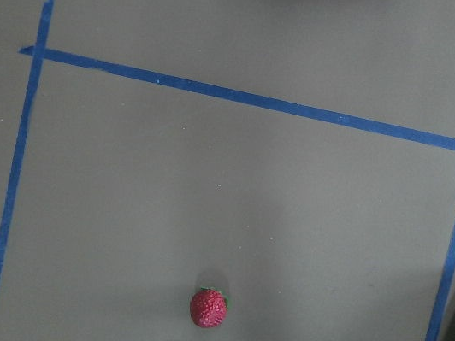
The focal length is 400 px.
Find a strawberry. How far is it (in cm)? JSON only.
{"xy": [209, 307], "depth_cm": 33.6}
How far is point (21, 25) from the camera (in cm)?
35.5
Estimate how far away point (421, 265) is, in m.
0.345
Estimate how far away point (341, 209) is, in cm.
34.6
